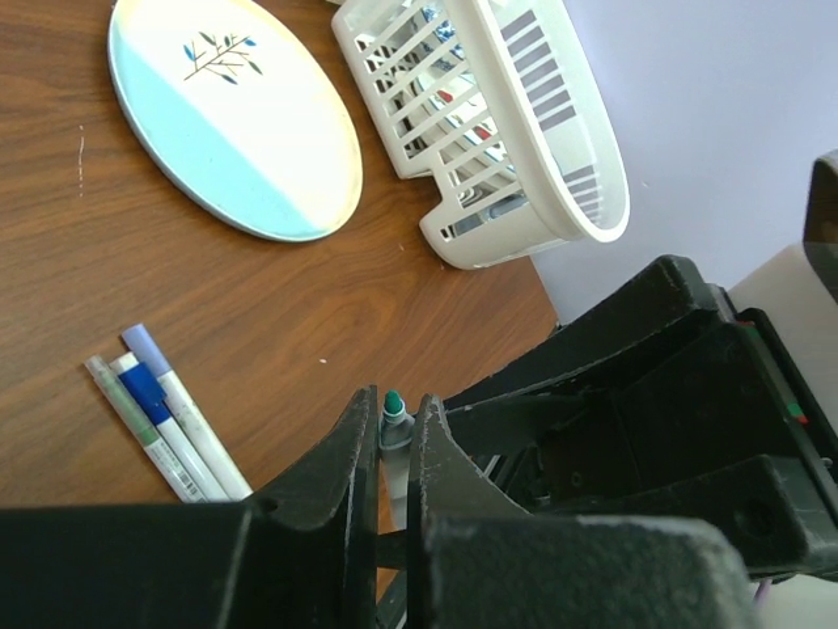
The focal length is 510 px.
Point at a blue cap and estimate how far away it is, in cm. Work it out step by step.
Position in the image: (138, 340)
Edges: (130, 328), (162, 375)
Span in pixels = √((162 - 130)² + (375 - 328)²) = 57 px
Physical span ≈ 3.0 cm
Distance from the camera = focal length · physical span / span in pixels = 510 · 3.0 / 57 = 26.8 cm
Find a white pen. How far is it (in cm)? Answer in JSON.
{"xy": [132, 372], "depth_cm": 26.2}
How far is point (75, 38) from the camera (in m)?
0.302
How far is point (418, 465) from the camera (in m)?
0.090
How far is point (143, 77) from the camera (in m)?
0.319
